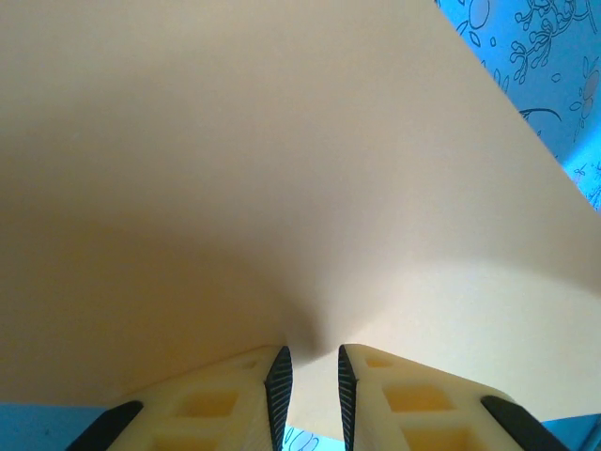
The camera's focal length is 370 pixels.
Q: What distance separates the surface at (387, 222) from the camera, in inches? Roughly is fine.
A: Around 4 in.
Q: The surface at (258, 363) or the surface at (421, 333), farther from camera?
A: The surface at (421, 333).
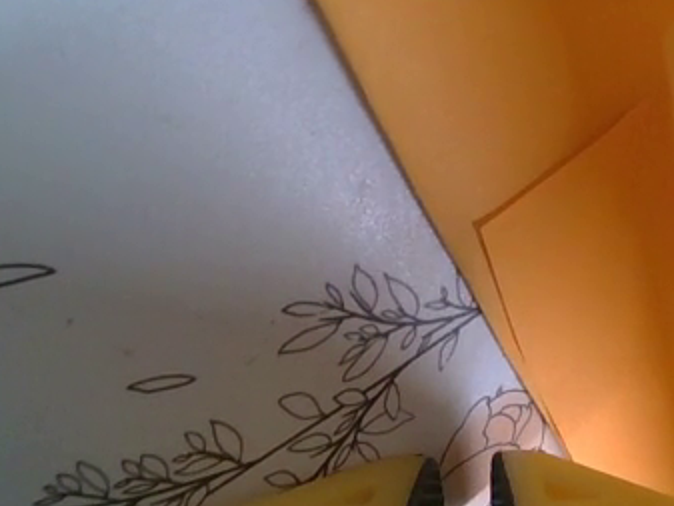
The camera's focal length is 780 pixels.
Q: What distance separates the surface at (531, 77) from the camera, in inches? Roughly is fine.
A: Around 3 in.
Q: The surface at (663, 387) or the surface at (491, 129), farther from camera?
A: The surface at (663, 387).
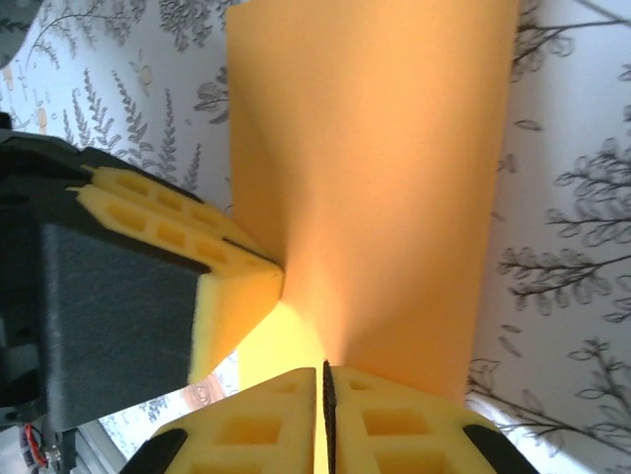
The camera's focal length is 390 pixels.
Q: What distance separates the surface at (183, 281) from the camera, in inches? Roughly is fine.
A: Around 4 in.
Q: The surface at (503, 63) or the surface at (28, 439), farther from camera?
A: The surface at (28, 439).
